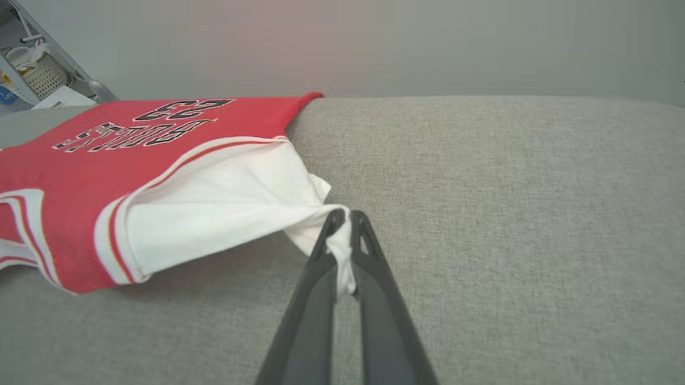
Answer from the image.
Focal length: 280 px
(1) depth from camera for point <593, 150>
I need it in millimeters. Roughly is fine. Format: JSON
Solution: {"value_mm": 206}
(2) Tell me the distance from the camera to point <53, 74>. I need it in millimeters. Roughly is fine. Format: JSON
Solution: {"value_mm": 1031}
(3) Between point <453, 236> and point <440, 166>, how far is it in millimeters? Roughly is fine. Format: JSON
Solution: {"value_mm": 57}
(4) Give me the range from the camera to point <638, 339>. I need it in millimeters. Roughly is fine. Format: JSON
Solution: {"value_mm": 140}
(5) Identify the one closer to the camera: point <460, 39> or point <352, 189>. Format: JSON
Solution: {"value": "point <352, 189>"}
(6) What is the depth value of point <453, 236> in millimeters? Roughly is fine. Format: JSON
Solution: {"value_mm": 181}
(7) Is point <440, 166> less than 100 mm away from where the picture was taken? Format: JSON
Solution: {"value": false}
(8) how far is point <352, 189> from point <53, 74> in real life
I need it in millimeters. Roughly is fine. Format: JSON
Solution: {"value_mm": 1492}
